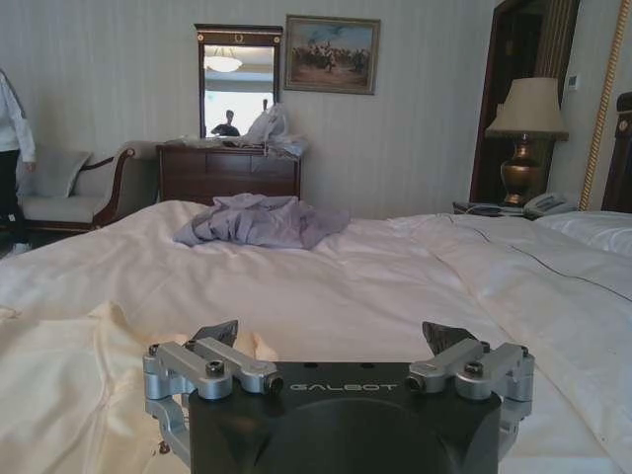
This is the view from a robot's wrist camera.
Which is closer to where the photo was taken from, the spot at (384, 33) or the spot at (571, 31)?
the spot at (571, 31)
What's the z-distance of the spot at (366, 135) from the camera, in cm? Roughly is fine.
345 cm
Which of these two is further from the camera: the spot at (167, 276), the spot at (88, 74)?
the spot at (88, 74)
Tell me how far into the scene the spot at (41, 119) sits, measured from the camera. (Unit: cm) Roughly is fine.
348 cm
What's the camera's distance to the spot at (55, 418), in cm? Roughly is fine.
39 cm
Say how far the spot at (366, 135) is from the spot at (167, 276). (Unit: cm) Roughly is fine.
294 cm
